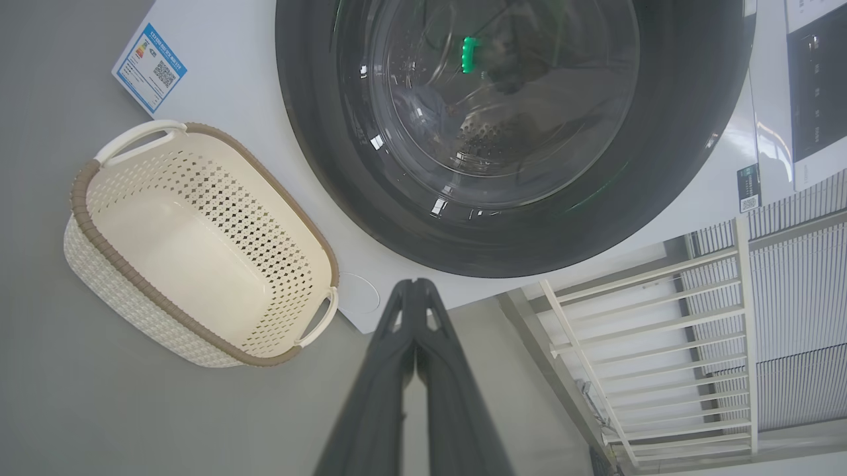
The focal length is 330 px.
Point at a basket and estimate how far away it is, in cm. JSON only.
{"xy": [198, 250], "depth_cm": 47.1}
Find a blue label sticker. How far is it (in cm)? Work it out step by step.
Position in the image: (151, 71)
Edge pixels: (130, 51), (174, 86)
Apparent size = sqrt((174 - 130)**2 + (86 - 51)**2) = 56 px
Actual size ~ 7.1 cm
Depth = focal length * actual size / apparent size = 330 * 7.1 / 56 = 41.8 cm
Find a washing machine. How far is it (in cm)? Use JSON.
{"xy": [501, 139], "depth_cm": 41.4}
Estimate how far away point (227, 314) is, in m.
0.47
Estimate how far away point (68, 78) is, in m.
0.39
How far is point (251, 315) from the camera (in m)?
0.49
